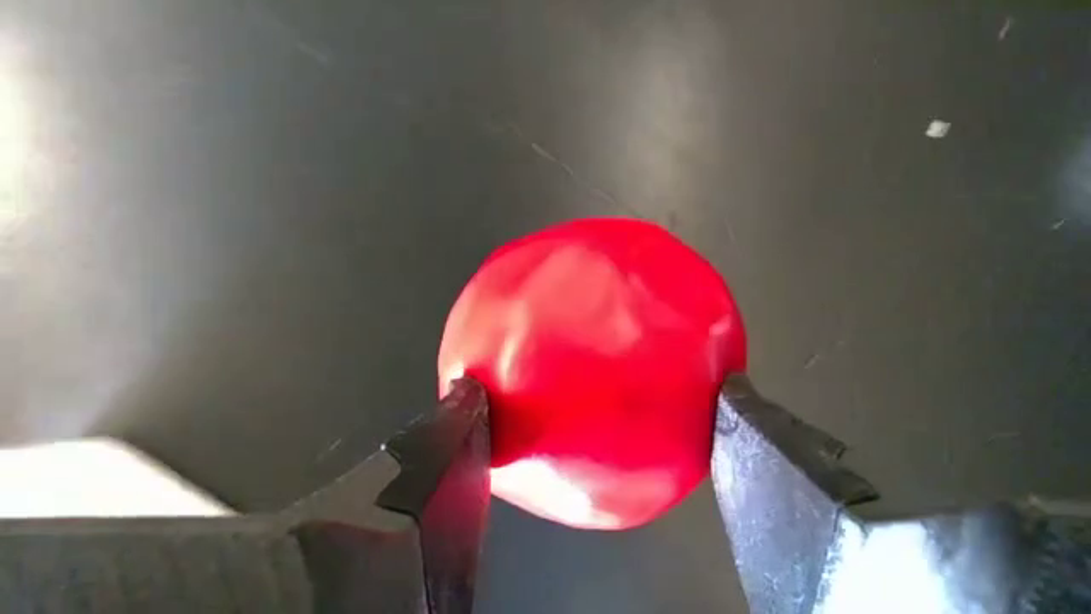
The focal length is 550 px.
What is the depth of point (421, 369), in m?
0.201
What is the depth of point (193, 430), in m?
0.208
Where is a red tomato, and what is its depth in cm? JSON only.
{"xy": [594, 369], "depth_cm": 9.7}
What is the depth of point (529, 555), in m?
0.200
